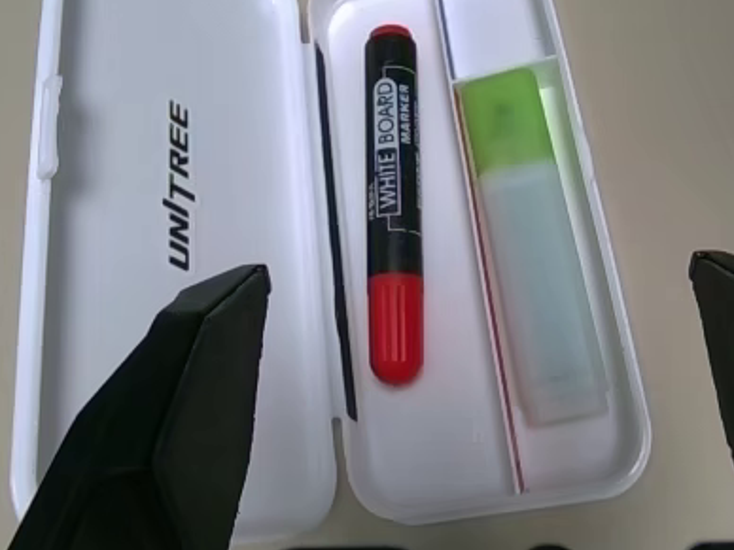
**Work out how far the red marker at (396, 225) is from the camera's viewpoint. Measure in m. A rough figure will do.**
Depth: 0.23 m.

